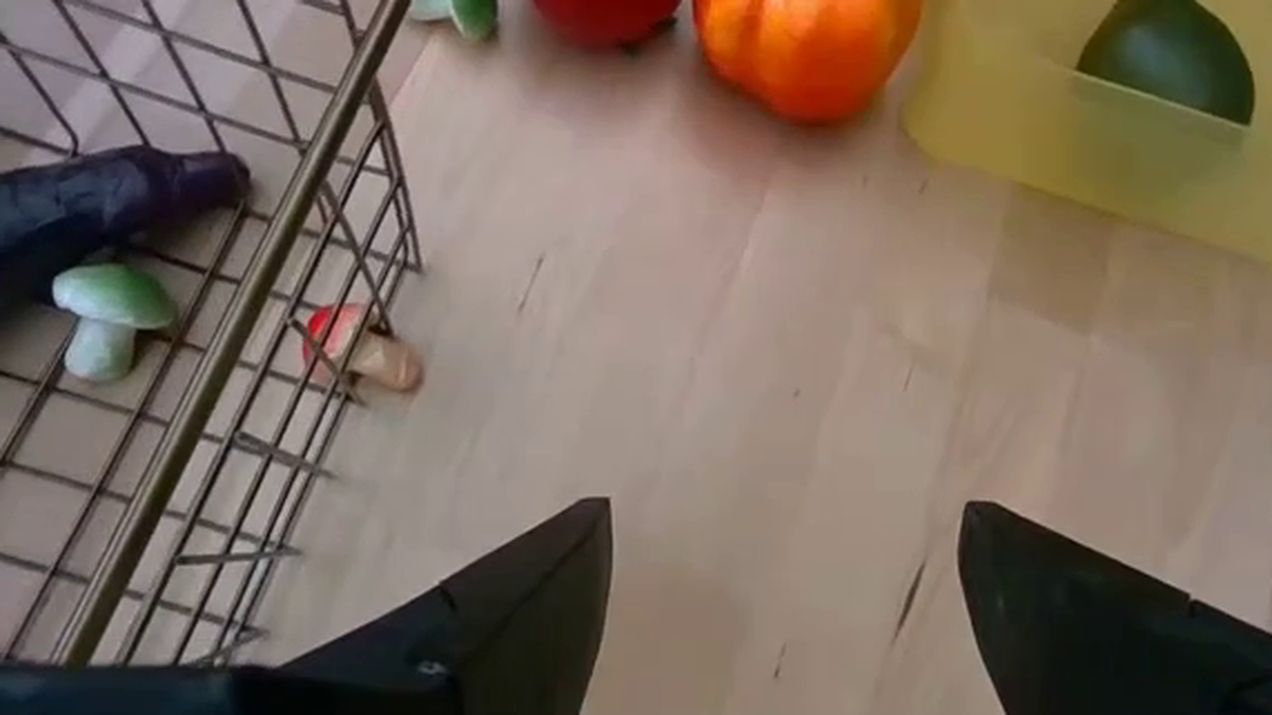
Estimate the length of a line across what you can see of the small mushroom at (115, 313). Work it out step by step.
Real size ≈ 3.5 cm
Edges: (106, 264), (126, 371)
Apparent size = √((126 - 106)² + (371 - 264)²) = 109 px
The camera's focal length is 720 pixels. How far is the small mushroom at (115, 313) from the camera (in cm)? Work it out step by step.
Distance = focal length × real size / apparent size = 720 × 3.5 / 109 = 23.1 cm
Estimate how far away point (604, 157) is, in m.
0.272
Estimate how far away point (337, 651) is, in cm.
6.2
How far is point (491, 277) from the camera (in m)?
0.256
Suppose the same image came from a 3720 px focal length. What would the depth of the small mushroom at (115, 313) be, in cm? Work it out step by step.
Distance = focal length × real size / apparent size = 3720 × 3.5 / 109 = 119.4 cm
